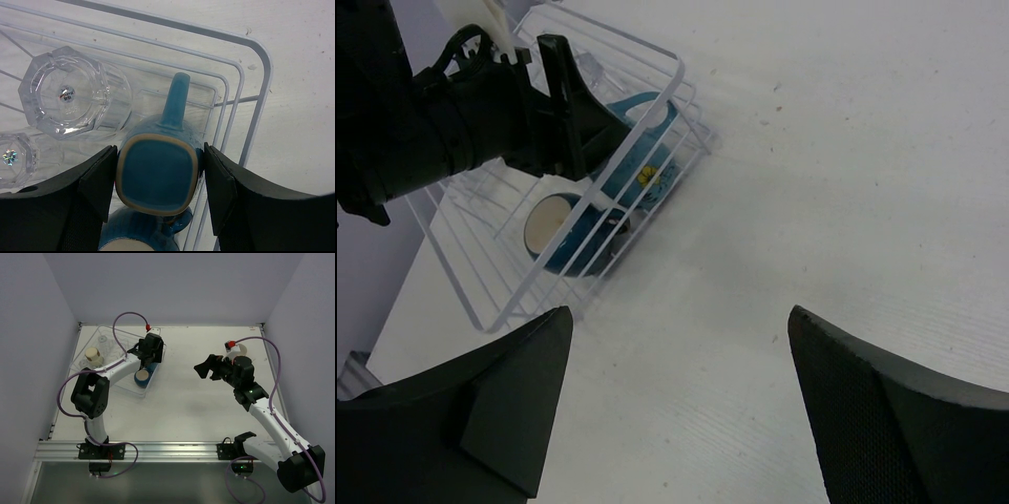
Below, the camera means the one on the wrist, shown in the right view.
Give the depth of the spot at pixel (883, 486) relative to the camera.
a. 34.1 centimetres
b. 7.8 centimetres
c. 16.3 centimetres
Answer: b. 7.8 centimetres
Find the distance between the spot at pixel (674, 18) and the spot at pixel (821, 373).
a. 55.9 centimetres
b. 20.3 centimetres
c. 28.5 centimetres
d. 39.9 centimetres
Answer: a. 55.9 centimetres
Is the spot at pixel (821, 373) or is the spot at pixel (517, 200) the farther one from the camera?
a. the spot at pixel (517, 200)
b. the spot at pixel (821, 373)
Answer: a. the spot at pixel (517, 200)
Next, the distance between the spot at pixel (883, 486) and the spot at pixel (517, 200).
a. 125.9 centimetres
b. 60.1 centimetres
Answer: b. 60.1 centimetres
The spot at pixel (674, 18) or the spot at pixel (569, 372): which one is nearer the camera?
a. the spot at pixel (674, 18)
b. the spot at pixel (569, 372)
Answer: b. the spot at pixel (569, 372)
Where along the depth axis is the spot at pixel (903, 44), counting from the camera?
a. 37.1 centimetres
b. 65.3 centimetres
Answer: a. 37.1 centimetres
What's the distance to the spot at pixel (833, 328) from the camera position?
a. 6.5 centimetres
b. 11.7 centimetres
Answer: b. 11.7 centimetres
